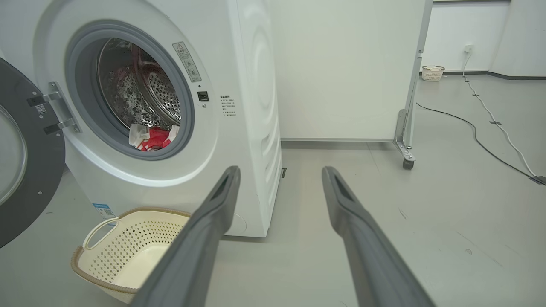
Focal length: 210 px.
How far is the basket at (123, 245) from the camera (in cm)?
49.5
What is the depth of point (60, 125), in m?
0.474
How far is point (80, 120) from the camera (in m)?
0.501
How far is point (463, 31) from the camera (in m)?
2.056
